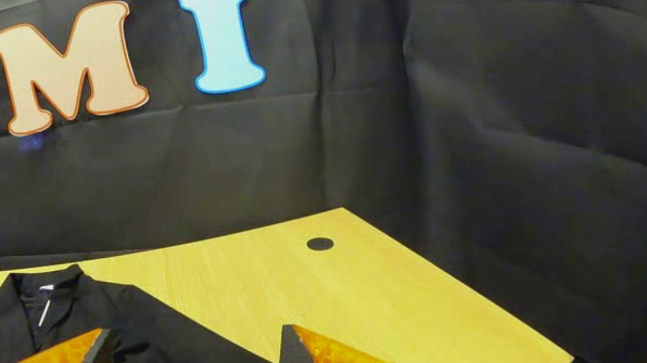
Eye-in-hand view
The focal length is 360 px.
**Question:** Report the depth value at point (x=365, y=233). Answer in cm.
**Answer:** 71 cm.

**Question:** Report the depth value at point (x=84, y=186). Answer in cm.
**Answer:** 69 cm.

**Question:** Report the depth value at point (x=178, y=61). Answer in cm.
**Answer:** 72 cm.

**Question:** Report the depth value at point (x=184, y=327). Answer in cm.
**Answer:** 42 cm.

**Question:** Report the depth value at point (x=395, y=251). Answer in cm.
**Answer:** 63 cm.

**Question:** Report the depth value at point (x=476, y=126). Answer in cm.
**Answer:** 86 cm.

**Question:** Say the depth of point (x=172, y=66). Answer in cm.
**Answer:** 72 cm.

